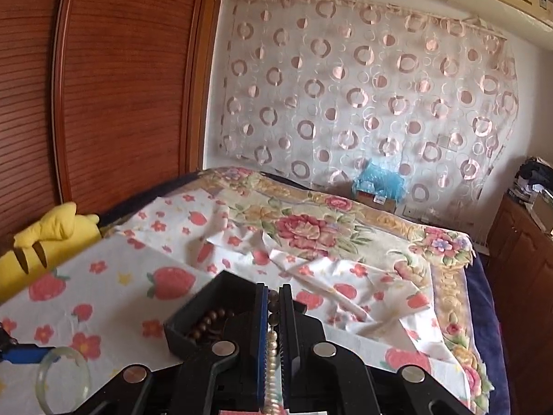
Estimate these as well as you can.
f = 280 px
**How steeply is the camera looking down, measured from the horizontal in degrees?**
26 degrees.

